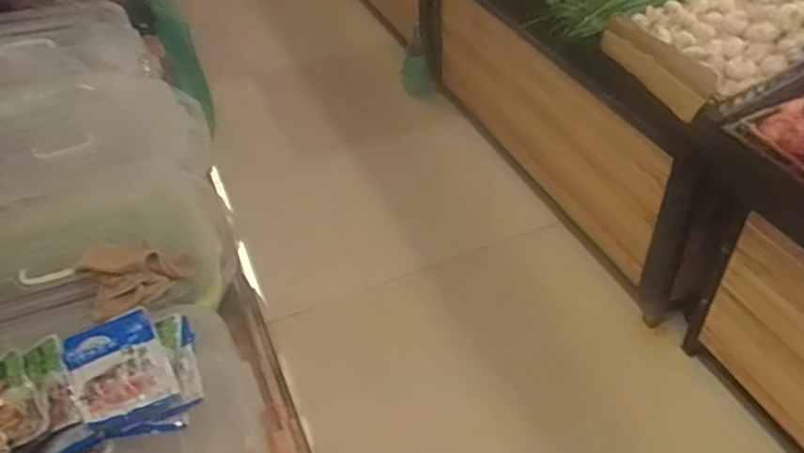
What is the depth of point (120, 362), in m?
0.848
